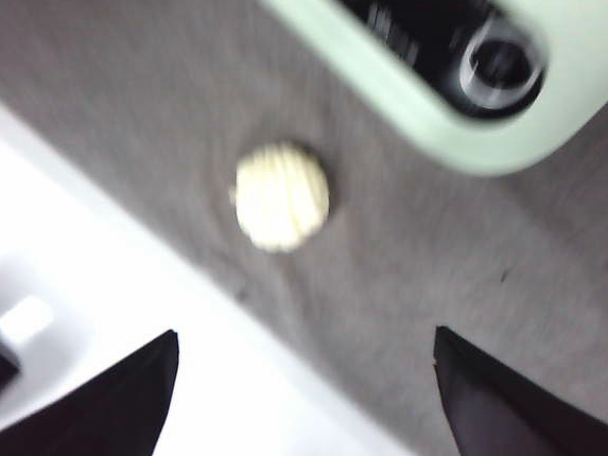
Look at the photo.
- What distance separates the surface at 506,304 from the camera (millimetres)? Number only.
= 294
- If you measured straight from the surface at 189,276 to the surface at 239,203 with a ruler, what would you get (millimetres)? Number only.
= 65
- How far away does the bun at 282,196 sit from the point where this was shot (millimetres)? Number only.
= 257
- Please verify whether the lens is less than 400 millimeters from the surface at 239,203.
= yes
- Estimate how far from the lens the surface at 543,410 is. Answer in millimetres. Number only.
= 81
